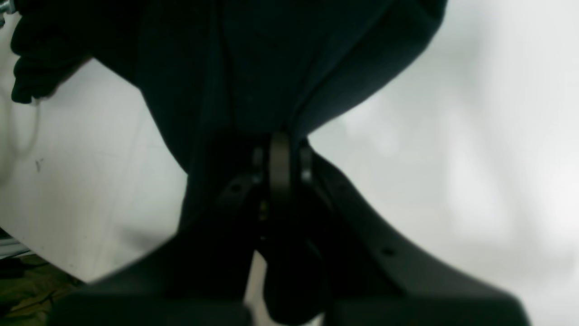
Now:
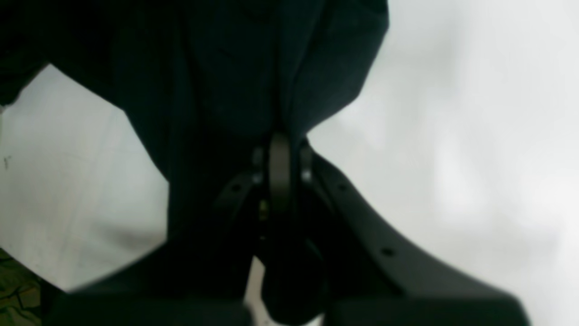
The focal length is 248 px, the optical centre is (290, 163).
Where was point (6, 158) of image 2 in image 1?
[38, 161]
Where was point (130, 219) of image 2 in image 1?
[163, 218]
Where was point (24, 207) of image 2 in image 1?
[59, 208]
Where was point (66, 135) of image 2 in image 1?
[98, 135]
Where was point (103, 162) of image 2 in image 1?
[135, 161]
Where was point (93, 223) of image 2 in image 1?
[126, 223]
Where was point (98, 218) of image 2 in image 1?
[131, 217]
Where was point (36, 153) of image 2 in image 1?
[70, 155]
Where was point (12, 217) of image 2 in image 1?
[48, 219]
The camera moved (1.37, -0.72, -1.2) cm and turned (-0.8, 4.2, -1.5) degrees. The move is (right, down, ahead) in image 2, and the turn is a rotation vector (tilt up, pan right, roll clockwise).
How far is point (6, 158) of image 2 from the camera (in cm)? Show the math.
In image 1: (38, 161)
Lens distortion: too large to triangulate
Estimated depth: about 25.6 cm
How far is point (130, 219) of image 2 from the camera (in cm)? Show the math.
In image 1: (163, 218)
Lens distortion: small
Corrected for the turn = (163, 218) rotated by (0.8, -4.2, 1.5) degrees = (138, 213)
Disparity in x = 138 - 130 = 8 px, too small to triangulate
Estimated depth: about 19.9 cm
